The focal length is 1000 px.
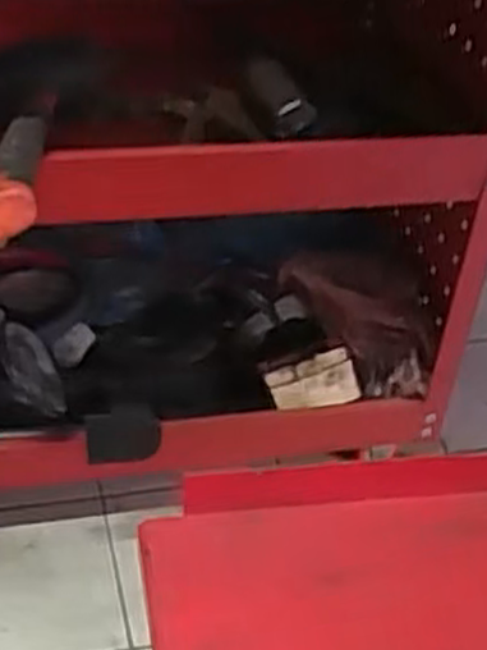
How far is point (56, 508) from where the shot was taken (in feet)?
3.396

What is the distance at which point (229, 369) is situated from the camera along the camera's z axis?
104.4cm

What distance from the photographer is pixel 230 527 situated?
24.04 inches

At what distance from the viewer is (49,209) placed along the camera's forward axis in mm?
816

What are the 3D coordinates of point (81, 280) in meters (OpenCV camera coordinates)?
(-0.194, -0.051, 1.215)

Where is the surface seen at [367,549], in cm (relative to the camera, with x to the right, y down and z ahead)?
(7.6, 13.7, 59.9)

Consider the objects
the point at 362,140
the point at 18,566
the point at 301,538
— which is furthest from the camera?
the point at 18,566

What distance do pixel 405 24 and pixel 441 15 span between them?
0.113 feet

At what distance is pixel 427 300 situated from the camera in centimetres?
106.4

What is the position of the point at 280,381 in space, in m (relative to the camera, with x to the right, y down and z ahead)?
(0.038, 0.058, 1.011)

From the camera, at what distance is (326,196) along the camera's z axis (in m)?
0.848

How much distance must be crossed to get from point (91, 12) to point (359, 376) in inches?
17.38

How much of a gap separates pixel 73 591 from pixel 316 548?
42.7cm

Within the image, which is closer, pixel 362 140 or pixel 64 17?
pixel 362 140

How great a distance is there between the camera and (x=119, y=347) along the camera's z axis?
1.138 metres

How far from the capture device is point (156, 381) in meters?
1.037

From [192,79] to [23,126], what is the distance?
0.266 meters

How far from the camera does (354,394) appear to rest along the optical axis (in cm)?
103.6

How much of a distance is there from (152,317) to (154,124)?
251 mm

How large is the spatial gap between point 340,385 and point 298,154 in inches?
11.32

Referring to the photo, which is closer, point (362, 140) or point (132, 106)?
point (362, 140)

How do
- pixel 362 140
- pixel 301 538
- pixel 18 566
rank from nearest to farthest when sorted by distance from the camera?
pixel 301 538, pixel 362 140, pixel 18 566
